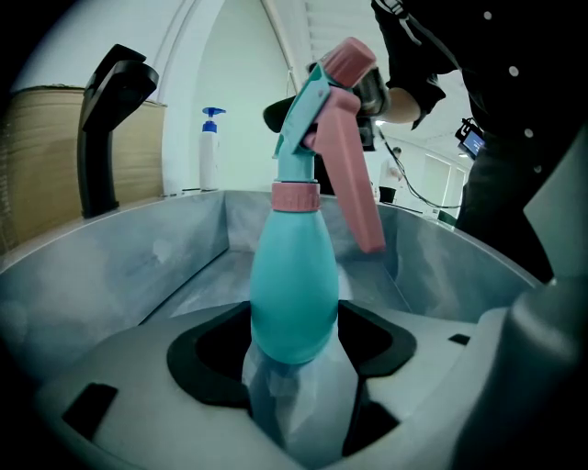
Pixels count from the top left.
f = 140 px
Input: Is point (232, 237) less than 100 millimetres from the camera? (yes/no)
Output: no
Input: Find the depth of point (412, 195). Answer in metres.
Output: The depth is 2.512 metres.
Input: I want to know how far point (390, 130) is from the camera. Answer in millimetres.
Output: That's 2056 millimetres.
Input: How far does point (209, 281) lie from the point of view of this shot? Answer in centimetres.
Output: Around 20.1 centimetres.
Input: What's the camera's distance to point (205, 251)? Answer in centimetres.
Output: About 23.1 centimetres from the camera.
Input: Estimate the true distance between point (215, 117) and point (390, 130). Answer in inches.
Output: It's about 130.9 inches.
